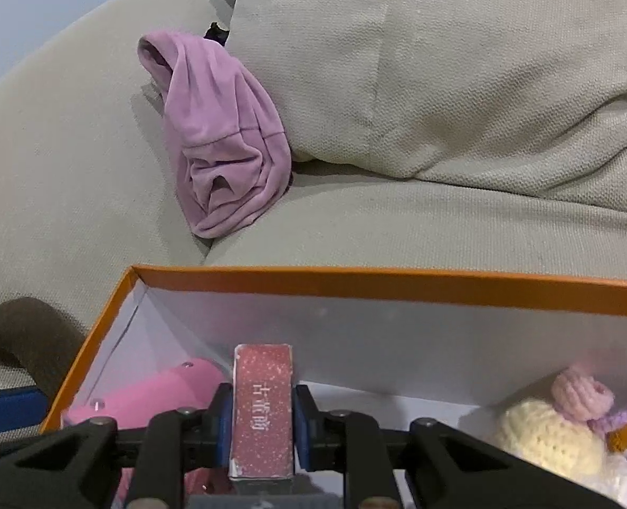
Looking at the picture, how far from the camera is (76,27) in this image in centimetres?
37.2

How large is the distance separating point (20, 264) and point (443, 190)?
1.152ft

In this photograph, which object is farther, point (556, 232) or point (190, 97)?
point (190, 97)

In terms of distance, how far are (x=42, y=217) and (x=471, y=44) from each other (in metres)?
0.380

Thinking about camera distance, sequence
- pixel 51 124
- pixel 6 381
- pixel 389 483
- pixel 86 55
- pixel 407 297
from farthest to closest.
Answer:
pixel 86 55 > pixel 51 124 > pixel 6 381 > pixel 407 297 > pixel 389 483

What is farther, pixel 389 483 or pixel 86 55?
pixel 86 55

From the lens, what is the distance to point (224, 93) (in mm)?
324

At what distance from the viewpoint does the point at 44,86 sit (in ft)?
1.047

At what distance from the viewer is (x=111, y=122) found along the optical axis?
35.3 cm

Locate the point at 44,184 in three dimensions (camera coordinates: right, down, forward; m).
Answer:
(-0.242, -0.072, 0.297)

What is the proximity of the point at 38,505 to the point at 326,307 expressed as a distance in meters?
0.121

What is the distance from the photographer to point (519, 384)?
15.0 cm

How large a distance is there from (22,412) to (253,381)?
0.101 m

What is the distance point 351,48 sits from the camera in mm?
297

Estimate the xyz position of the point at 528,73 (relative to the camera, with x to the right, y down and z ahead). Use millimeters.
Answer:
(158, -135, 235)

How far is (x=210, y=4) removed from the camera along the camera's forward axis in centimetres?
49.8

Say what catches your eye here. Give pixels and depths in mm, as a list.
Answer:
- purple cloth (219, 141): 324 mm
- brown sock (18, 336): 225 mm
- knitted cream doll (551, 436): 111 mm
- red glittery box (262, 410): 126 mm
- big beige cushion (456, 67): 260 mm
- orange-rimmed box (404, 283): 127 mm

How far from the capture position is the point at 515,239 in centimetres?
24.9
